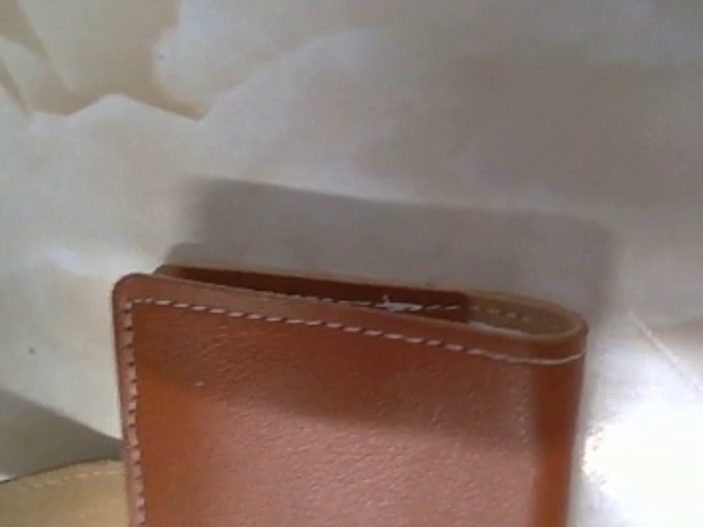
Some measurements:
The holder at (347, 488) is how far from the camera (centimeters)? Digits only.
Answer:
11.6
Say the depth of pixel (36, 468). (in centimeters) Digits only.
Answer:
17.1
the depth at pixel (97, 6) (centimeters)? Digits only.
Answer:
13.6
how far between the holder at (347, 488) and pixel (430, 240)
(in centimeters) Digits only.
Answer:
4.1
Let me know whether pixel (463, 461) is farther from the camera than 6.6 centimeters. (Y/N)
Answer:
Y
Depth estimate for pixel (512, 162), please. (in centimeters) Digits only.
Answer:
11.5
